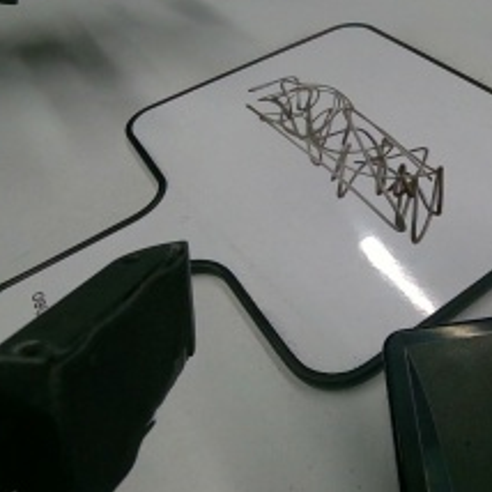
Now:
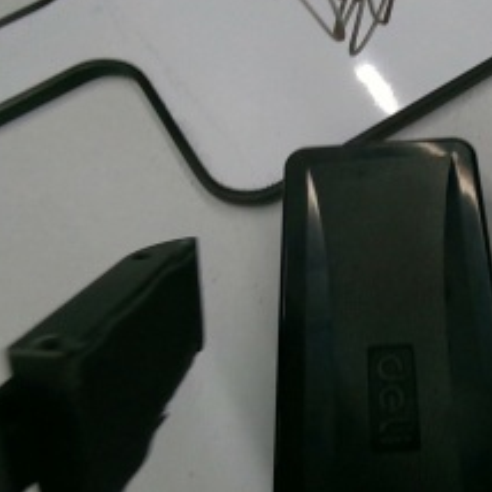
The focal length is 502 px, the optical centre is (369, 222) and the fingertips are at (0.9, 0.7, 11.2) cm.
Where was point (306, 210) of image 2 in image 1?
[408, 386]
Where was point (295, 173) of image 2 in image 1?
[393, 353]
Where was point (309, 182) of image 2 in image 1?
[407, 361]
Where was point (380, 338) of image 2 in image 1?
out of view
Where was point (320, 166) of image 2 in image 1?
[415, 345]
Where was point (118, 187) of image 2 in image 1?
[208, 377]
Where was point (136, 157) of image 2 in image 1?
[225, 347]
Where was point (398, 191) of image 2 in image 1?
out of view
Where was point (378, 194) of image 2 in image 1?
[474, 368]
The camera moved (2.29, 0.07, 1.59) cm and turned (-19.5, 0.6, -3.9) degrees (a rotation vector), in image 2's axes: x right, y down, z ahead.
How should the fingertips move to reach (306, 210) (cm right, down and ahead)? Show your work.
In image 1: (408, 386)
Lens distortion: small
Corrected for the turn = (408, 386) rotated by (19.5, -0.6, 3.9) degrees = (396, 212)
Parallax in x = 396 - 306 = 90 px
Pixels from centre = 396 - 369 = 27 px
Depth = (focal length * move right - pixels from centre * move ahead) / parallax = (502 * 2.29 - 27 * 1.59) / 90 = (1149.58 - 42.93) / 90 = 1106.65 / 90 = 12.3 cm
Right of the camera = (x - centre x) * depth / focal length = (306 - 369) * 12.3 / 502 = -1.5 cm
Down from the camera = (y - centre y) * depth / focal length = (210 - 222) * 12.3 / 502 = -0.3 cm
From the fingertips = (right, down, depth) - fingertips = (-1.5, -0.3, 12.3) - (0.9, 0.7, 11.2) = (-2.4, -1.0, 1.1) cm
Between the fingers? maybe
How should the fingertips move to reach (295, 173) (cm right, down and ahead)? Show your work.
In image 1: (393, 353)
Lens distortion: small
Corrected for the turn = (393, 353) rotated by (19.5, -0.6, 3.9) degrees = (384, 180)
Parallax in x = 384 - 295 = 89 px
Pixels from centre = 384 - 369 = 15 px
Depth = (focal length * move right - pixels from centre * move ahead) / parallax = (502 * 2.29 - 15 * 1.59) / 89 = (1149.58 - 23.85) / 89 = 1125.73 / 89 = 12.6 cm
Right of the camera = (x - centre x) * depth / focal length = (295 - 369) * 12.6 / 502 = -1.9 cm
Down from the camera = (y - centre y) * depth / focal length = (173 - 222) * 12.6 / 502 = -1.2 cm
From the fingertips = (right, down, depth) - fingertips = (-1.9, -1.2, 12.6) - (0.9, 0.7, 11.2) = (-2.8, -1.9, 1.4) cm
Between the fingers? no
